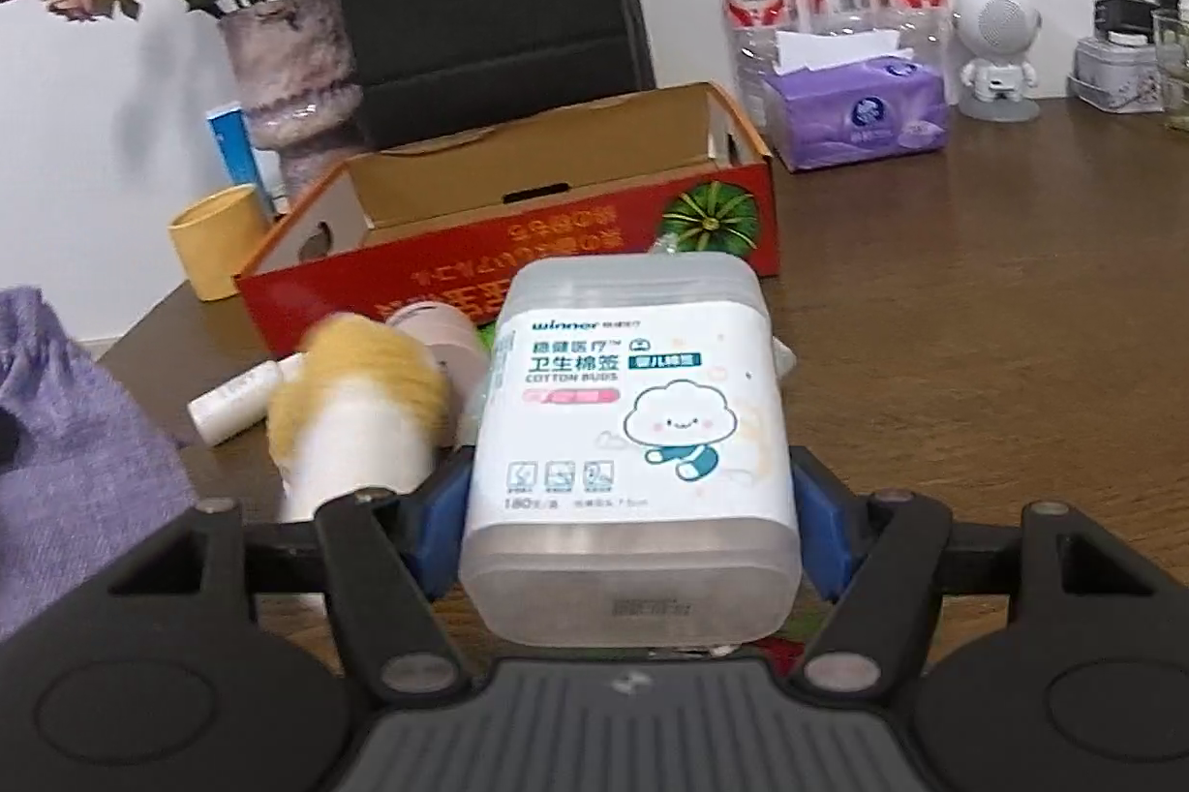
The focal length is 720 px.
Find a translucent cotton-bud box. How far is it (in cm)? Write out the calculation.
Position in the image: (634, 445)
Opposite edges: (476, 450), (790, 453)
Span in the image = sqrt((790 - 476)^2 + (453 - 450)^2) = 314 px
True span ≈ 5.5 cm
Depth = focal length * true span / span in the image = 720 * 5.5 / 314 = 12.6 cm
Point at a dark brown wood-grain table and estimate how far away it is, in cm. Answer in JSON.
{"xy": [1070, 329], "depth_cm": 31.5}
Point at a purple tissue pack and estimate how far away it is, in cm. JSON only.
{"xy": [857, 111], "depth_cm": 53.4}
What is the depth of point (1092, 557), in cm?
7.2
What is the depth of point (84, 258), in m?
0.910
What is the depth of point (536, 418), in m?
0.126
